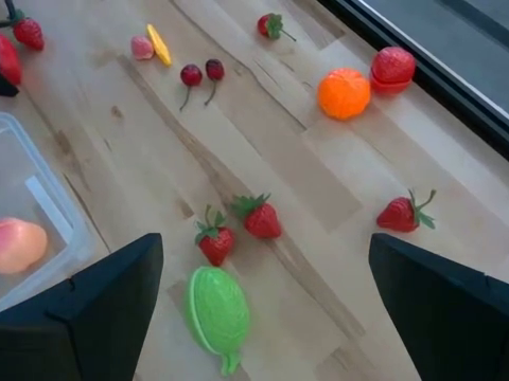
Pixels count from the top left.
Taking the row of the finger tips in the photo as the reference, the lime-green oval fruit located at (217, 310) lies below it.
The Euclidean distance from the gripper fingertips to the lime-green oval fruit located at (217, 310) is 17.7 cm.
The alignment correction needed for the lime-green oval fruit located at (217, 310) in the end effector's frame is 3.1 cm left and 12.6 cm down.
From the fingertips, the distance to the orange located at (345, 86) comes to 27.0 cm.
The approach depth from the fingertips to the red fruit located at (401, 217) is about 17.5 cm.
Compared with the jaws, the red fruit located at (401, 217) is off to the right.
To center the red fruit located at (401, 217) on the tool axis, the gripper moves 12.6 cm right and 7.3 cm down.
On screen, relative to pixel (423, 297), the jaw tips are higher.
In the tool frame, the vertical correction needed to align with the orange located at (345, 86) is 3.1 cm up.
